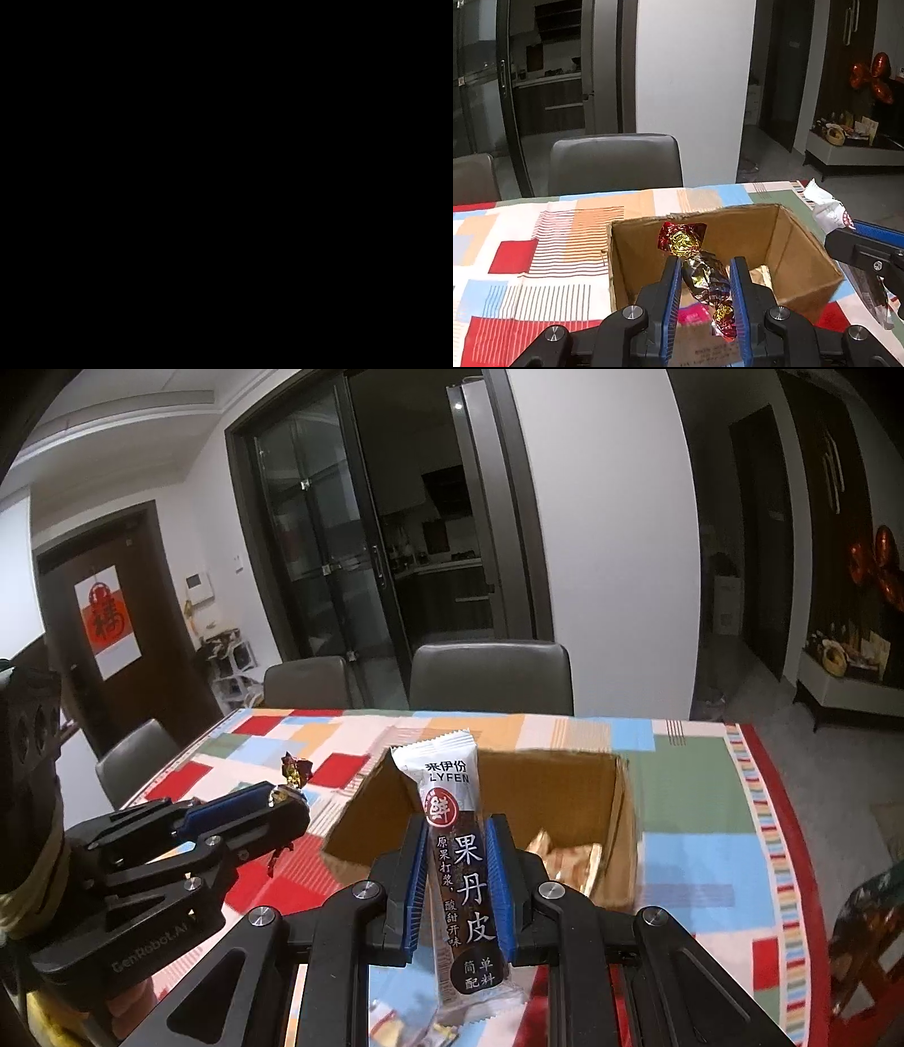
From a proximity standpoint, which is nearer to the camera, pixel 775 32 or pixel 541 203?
pixel 541 203

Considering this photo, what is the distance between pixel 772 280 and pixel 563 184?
0.579 metres

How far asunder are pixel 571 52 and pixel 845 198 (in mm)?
3650

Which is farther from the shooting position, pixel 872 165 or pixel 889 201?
pixel 872 165

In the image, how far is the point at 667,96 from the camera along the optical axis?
51.02 inches

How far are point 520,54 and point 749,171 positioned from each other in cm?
344.2

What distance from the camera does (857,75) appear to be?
196.2 centimetres

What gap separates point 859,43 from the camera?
1.849 metres

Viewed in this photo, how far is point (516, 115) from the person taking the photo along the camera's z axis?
1293 millimetres

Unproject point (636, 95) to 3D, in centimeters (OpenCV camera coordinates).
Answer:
(-22.0, -44.7, 126.6)

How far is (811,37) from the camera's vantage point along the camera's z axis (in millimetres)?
2141

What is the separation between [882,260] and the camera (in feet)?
0.291

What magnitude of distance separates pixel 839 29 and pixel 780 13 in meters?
1.080

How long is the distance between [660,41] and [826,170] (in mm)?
1974

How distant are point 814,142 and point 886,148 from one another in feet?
2.954

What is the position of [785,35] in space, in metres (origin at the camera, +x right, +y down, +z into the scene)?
(1.236, -1.819, 2.598)

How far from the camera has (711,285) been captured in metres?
0.113

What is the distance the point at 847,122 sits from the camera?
2226 millimetres

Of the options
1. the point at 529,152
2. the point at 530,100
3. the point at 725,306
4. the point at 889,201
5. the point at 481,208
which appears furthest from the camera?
the point at 530,100

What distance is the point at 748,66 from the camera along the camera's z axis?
4.152 feet

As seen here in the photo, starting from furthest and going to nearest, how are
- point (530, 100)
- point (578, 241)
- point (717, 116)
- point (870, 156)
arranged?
point (530, 100), point (870, 156), point (717, 116), point (578, 241)

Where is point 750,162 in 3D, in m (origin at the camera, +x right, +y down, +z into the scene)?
(0.549, -0.165, 1.936)

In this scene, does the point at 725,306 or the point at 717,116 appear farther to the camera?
the point at 717,116
